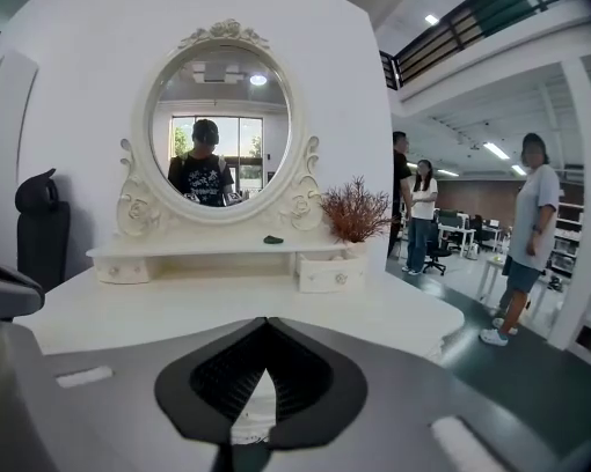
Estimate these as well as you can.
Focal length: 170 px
1. What depth would a depth sensor at the camera report for the surface at (232,229)?
about 49.8 cm
2. Checking: how far is the small drawer located at (333,274) from my camera right now?
about 39.3 cm
3. How far does the surface at (285,278) lie from the point of view of this shot?
about 46.2 cm
4. how far away is the surface at (192,249) from the camera in this shot
about 38.2 cm
5. How far apart are the surface at (389,323) and the surface at (232,229) in real space, point to point?
about 45.5 cm
